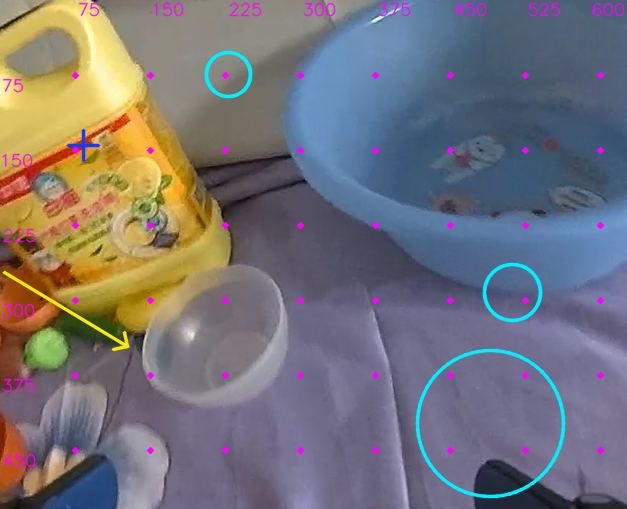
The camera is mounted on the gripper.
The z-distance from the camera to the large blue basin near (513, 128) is 40.4 cm.
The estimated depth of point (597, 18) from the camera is 33.9 cm.
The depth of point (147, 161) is 33.7 cm.
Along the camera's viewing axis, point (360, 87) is 38.9 cm out.
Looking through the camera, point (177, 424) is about 32.7 cm away.
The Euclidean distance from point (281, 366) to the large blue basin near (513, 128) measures 25.1 cm.
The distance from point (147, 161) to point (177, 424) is 16.6 cm.
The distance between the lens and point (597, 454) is 23.2 cm.
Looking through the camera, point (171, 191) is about 35.6 cm away.
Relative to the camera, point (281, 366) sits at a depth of 33.2 cm.
